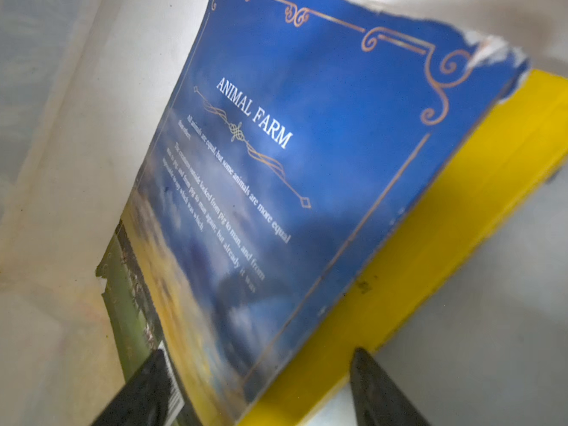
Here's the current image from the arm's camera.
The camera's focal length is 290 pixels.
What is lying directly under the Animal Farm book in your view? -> A yellow book-like item is under the Animal Farm book.
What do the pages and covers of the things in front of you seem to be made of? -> Paper or card
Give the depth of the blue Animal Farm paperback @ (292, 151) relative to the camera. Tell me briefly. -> From the lens, the blue Animal Farm paperback @ (292, 151) is about 95 millimetres away.
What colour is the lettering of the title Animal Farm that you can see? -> The title lettering is white.
